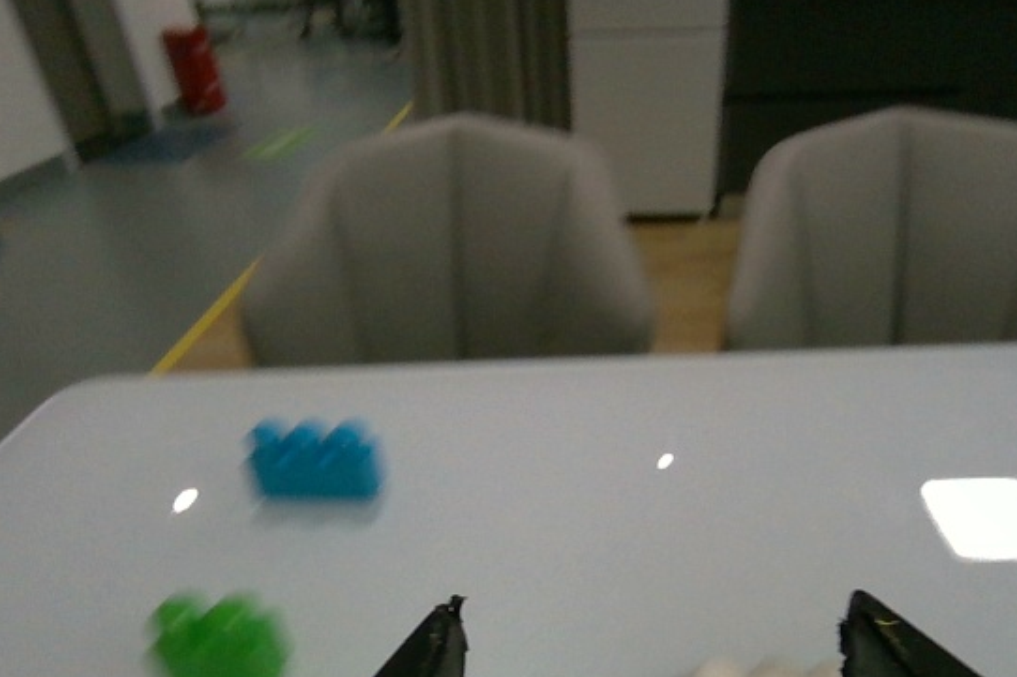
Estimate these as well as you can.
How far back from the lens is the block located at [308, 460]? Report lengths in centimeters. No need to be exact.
57 centimeters

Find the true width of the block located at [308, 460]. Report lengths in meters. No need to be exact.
0.06 meters

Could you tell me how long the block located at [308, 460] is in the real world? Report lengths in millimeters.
100 millimeters

